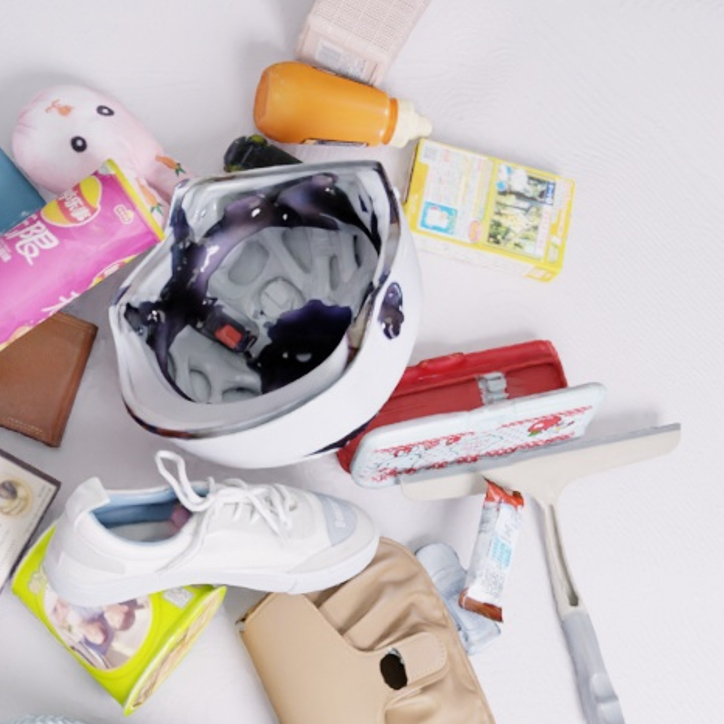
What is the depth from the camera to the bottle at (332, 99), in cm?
118.1
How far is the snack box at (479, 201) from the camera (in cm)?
118.9
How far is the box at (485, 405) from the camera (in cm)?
109.7
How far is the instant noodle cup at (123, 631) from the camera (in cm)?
100.9
